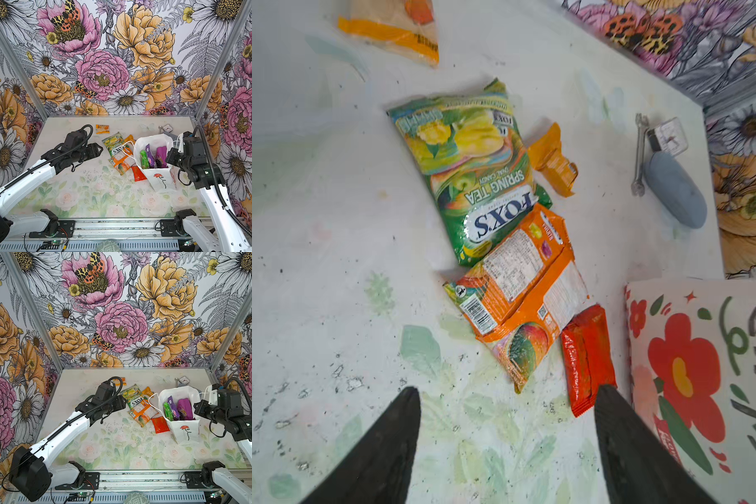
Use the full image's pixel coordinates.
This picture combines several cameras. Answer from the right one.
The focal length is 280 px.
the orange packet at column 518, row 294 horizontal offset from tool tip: Right 12 millimeters.
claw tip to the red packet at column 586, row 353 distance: 267 millimeters.
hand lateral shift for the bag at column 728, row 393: Right 185 millimeters.
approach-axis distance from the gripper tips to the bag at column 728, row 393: 95 millimeters.
